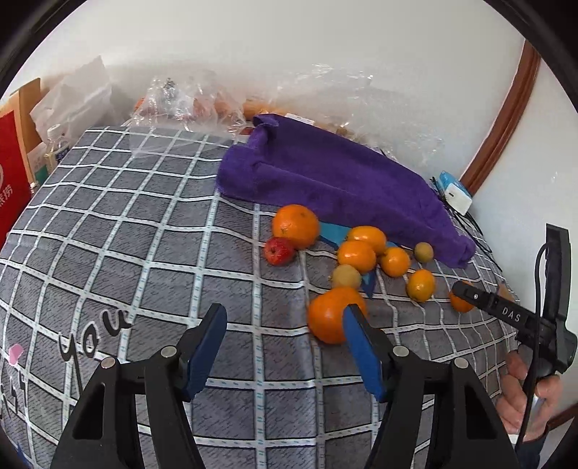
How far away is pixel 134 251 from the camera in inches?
5.64

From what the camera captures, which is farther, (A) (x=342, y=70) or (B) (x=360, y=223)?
(A) (x=342, y=70)

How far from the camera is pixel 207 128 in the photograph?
270 millimetres

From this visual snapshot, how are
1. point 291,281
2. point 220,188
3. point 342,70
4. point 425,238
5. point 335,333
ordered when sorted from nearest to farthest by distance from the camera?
point 335,333
point 291,281
point 220,188
point 425,238
point 342,70

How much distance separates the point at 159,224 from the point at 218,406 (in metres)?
0.146

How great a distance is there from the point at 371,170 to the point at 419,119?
29.8cm

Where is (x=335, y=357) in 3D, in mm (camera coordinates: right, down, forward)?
(35, 74, 139)

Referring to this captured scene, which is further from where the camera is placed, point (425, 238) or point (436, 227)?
point (436, 227)

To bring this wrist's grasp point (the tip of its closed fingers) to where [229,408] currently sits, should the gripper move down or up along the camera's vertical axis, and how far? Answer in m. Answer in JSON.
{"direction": "down", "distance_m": 0.055}

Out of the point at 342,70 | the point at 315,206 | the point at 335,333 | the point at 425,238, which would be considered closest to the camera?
the point at 335,333

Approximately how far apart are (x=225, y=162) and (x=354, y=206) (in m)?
0.138

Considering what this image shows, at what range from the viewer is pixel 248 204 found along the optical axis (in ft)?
0.716

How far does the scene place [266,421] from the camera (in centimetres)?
10.1

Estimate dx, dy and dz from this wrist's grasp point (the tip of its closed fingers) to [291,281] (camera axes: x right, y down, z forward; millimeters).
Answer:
(5, -11, 41)

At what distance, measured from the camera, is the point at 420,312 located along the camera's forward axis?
191 mm

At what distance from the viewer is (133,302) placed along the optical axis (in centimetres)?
12.1

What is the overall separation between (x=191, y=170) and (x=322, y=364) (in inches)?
9.14

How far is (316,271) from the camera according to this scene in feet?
0.615

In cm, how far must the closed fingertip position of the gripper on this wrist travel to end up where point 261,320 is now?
2.4

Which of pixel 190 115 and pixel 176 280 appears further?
pixel 190 115

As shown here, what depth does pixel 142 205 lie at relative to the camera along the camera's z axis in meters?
0.173

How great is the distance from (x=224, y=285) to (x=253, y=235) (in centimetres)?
5.8

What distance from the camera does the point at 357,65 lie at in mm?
354

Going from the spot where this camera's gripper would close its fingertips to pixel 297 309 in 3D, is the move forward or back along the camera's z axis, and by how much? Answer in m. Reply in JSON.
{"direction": "forward", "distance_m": 0.027}

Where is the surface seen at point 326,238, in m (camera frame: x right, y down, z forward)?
(0.041, -0.012, 0.220)

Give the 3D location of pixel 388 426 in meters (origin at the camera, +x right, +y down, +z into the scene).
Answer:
(0.025, 0.042, 0.037)

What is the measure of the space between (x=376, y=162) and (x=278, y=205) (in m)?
0.265
